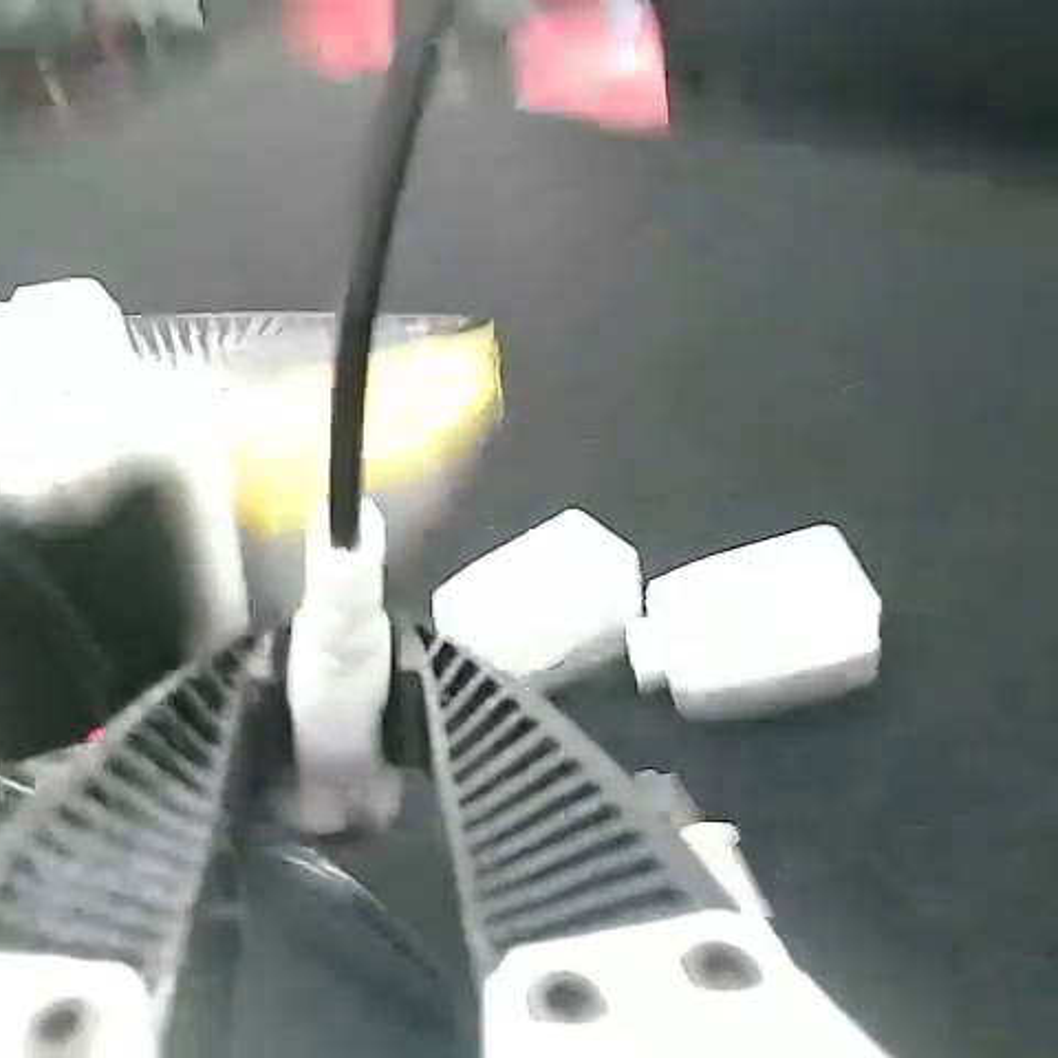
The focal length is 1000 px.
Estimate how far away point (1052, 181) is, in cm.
37.6
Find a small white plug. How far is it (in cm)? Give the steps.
Location: (347, 787)
Edges: (287, 667), (391, 667)
Apparent span = 391 - 287 = 104 px
True span ~ 1.2 cm
Depth = focal length * true span / apparent span = 1000 * 1.2 / 104 = 11.5 cm
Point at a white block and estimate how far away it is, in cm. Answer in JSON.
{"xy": [547, 600], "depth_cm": 25.8}
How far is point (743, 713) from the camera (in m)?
0.245
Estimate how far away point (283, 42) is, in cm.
67.1
